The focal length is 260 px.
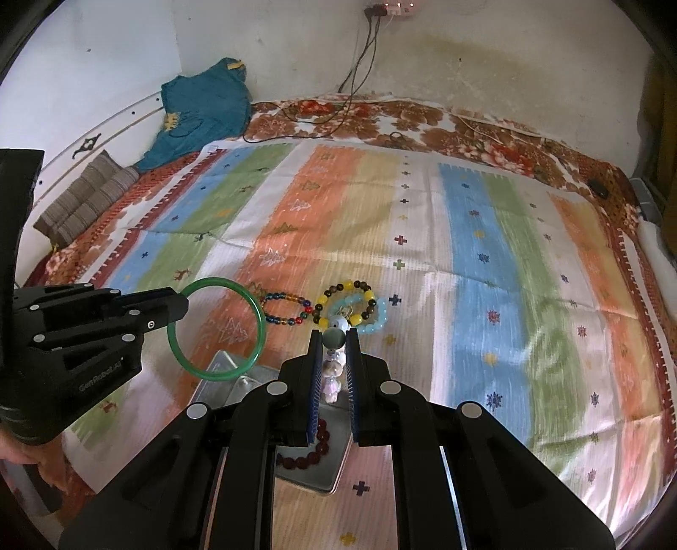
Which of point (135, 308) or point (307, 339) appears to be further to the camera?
point (307, 339)

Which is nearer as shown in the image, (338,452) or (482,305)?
(338,452)

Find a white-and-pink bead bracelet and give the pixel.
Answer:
(332, 372)

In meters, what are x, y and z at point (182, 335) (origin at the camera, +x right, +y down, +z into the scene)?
(-0.205, 0.077, 0.293)

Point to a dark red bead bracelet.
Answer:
(314,457)

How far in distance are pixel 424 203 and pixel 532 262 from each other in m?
0.234

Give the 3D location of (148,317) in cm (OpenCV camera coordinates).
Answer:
(-10.6, 2.3, 11.6)

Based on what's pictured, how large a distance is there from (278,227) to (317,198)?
10.5cm

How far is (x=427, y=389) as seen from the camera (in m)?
0.245

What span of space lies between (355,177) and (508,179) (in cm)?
42.5

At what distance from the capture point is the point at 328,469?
0.200 metres

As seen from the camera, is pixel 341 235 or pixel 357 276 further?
pixel 341 235

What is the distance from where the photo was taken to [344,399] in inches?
9.16

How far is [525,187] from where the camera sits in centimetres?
53.5

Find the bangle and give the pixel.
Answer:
[258, 322]

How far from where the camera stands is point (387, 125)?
0.714 m

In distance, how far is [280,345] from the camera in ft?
0.977

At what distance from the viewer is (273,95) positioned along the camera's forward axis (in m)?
0.877

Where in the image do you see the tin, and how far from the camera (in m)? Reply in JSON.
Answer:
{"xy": [220, 392], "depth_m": 0.226}

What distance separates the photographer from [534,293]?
12.78 inches

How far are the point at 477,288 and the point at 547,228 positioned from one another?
31.1 cm
